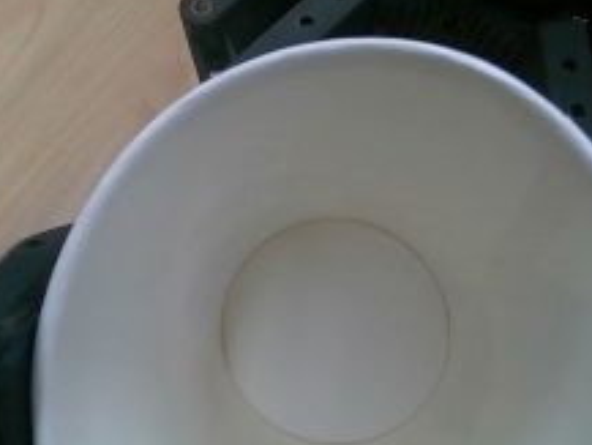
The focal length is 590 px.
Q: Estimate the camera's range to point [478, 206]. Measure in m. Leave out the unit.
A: 0.085
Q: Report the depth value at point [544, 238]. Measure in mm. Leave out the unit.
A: 79
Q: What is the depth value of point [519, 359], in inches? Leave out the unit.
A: 3.4
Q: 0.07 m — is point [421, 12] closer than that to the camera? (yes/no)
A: No
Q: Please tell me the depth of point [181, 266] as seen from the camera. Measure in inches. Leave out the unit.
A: 3.4
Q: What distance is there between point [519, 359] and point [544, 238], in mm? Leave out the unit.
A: 19
